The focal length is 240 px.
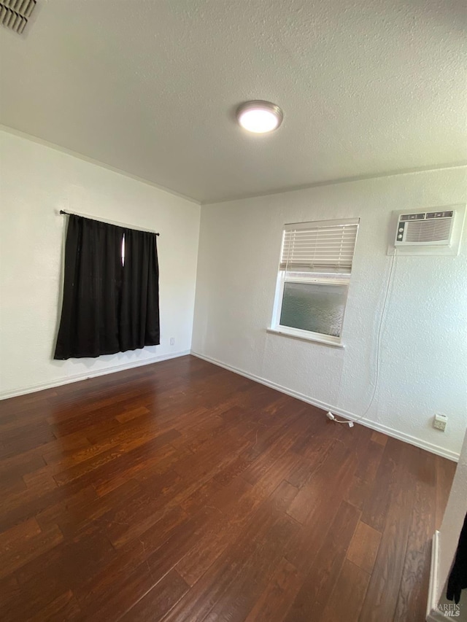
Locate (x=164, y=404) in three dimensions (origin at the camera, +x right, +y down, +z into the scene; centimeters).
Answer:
(-72, 97, 248)

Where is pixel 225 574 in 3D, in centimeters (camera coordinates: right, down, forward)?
(-4, 122, 110)

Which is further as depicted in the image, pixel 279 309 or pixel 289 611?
pixel 279 309

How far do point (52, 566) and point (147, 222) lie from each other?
316 cm

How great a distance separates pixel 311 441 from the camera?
2096mm

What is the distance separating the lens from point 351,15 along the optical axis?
99 cm

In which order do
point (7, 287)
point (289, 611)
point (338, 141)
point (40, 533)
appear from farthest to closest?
point (7, 287) → point (338, 141) → point (40, 533) → point (289, 611)

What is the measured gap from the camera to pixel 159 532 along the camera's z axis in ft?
4.11

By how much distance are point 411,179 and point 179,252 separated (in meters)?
2.87

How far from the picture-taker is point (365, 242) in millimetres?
2375

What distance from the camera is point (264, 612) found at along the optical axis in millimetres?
981

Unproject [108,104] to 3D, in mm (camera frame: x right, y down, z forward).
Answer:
(-869, -1434, 1657)

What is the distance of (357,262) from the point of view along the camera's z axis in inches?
95.3

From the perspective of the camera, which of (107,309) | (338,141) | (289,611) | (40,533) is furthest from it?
(107,309)

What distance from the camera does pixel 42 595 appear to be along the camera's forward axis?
968 mm

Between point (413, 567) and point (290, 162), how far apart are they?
288 centimetres

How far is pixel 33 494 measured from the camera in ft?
4.57

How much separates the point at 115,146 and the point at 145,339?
88.0 inches

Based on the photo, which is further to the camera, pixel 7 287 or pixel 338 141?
pixel 7 287

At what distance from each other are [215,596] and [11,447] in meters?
1.71

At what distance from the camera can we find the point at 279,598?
40.6 inches

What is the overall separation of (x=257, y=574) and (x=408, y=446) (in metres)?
1.80
